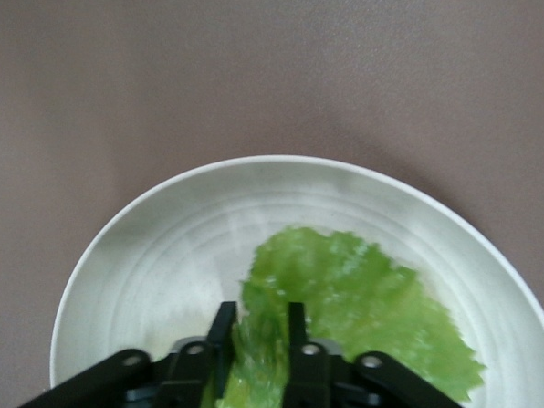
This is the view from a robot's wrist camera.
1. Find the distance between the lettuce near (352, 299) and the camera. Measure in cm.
About 14.8 centimeters from the camera.
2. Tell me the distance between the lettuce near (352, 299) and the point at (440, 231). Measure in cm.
It comes to 4.5 centimeters.
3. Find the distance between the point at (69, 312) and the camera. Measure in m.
Somewhere near 0.168 meters.
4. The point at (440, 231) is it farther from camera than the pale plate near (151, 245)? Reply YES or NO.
NO
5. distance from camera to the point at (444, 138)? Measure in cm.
Somewhere near 15.3 centimeters.
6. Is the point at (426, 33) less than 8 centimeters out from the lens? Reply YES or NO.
NO
